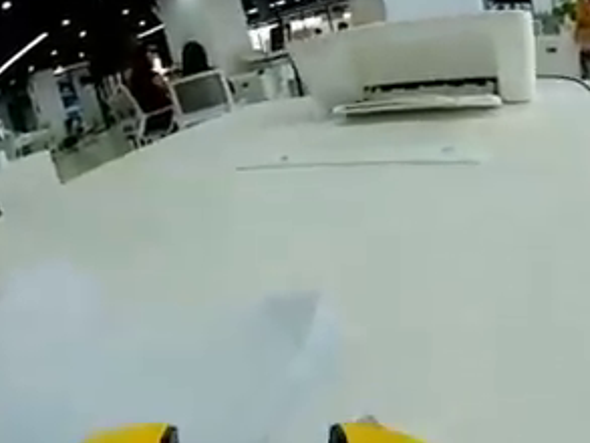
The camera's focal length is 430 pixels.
depth reading for pixel x=196, y=182 ... 50.9 cm
distance between pixel x=196, y=182 and pixel x=89, y=216 ... 14.1 cm
pixel x=152, y=95 / pixel x=282, y=85 distance ... 121.2 cm
nearer item, pixel x=152, y=95 vs pixel x=345, y=419 ... pixel x=345, y=419
